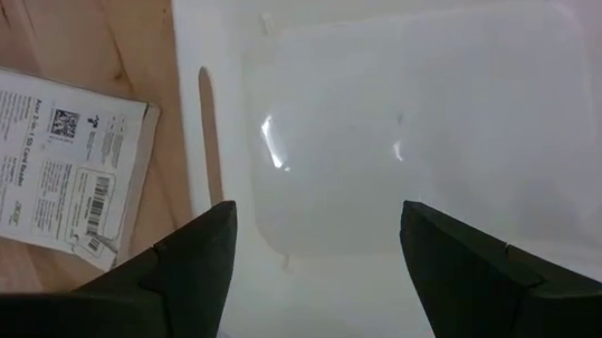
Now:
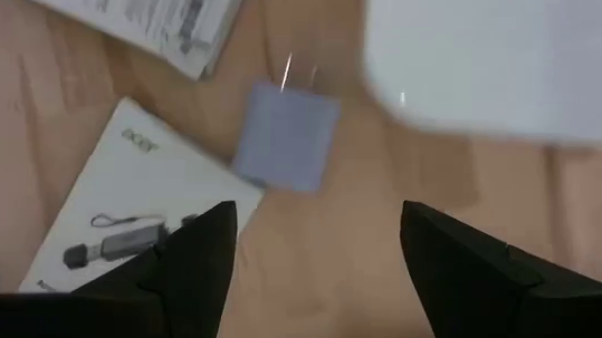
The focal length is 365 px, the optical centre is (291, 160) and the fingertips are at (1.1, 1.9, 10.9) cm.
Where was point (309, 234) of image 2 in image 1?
out of view
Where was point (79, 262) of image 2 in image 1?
out of view
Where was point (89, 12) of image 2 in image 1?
[3, 227]
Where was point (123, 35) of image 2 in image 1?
[36, 241]
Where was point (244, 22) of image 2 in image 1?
[146, 206]
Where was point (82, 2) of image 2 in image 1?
out of view
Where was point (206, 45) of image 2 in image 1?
[111, 240]
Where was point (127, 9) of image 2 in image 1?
[37, 219]
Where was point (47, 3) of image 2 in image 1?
out of view
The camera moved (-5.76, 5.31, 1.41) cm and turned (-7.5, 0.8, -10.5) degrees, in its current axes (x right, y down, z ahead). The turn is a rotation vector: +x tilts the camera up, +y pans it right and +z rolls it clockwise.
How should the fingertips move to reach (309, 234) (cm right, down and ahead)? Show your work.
In image 1: out of view, so can't triangulate
Estimated depth ≈ 19.4 cm
Right of the camera = (x − centre x) × depth ÷ focal length = (309 − 291) × 19.4 ÷ 365 = 1.0 cm
Down from the camera = (y − centre y) × depth ÷ focal length = (234 − 160) × 19.4 ÷ 365 = 3.9 cm
From the fingertips = (right, down, depth) − fingertips = (1.0, 3.9, 19.4) − (1.1, 1.9, 10.9) = (-0.1, 2.0, 8.5) cm
If I closed now, would that point be between the fingertips? no
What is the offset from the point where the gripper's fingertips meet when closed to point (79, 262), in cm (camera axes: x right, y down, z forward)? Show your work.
In image 1: out of view, so can't triangulate
Estimated depth ≈ 18.9 cm
Right of the camera ≈ -11.1 cm
Down from the camera ≈ 5.4 cm
From the fingertips = (right, down, depth) − fingertips = (-11.1, 5.4, 18.9) − (1.1, 1.9, 10.9) = (-12.2, 3.5, 8.0) cm
If I closed now, would that point be between the fingertips? no
